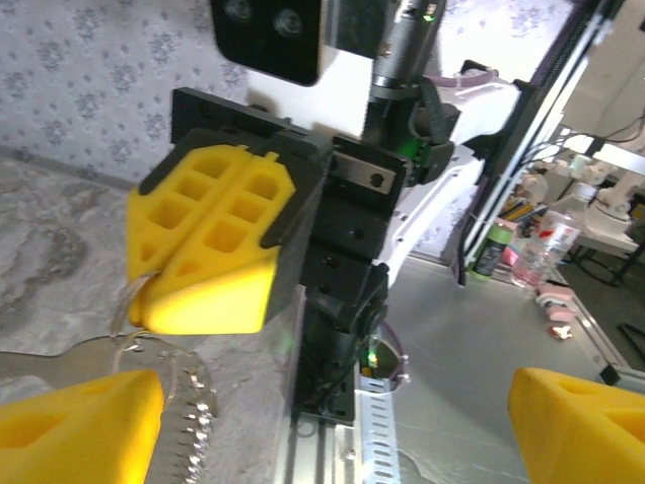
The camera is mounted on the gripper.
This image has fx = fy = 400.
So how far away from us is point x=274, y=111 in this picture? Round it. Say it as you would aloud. Seventeen centimetres.
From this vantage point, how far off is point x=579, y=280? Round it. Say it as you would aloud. Two hundred eighty-two centimetres.
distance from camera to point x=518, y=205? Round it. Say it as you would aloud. Seventy-four centimetres.
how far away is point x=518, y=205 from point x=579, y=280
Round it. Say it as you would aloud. Two hundred fifty-eight centimetres.
